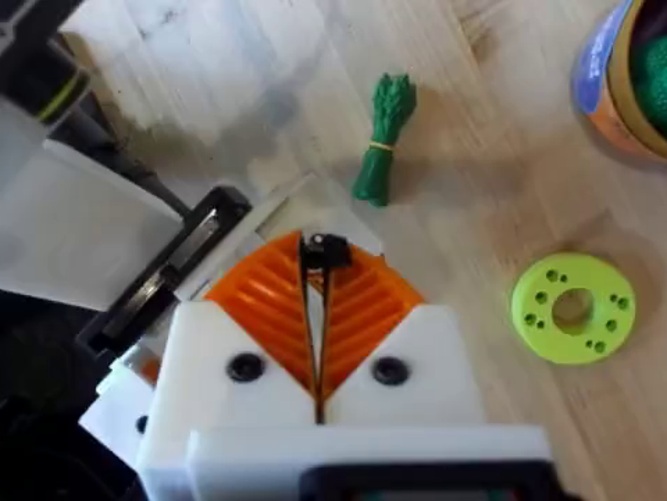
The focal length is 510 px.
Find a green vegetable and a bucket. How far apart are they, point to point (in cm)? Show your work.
Green vegetable: at (385, 118), depth: about 40.0 cm
Bucket: at (602, 85), depth: about 34.2 cm
Gap across the image: about 13.7 cm
Depth gap = 40.0 - 34.2 = 5.8 cm
Distance = sqrt(gap across the image^2 + depth gap^2) = sqrt(13.7^2 + 5.8^2) = 14.9 cm
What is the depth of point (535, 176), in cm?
42.0
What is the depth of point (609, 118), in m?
0.353
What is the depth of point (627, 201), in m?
0.415
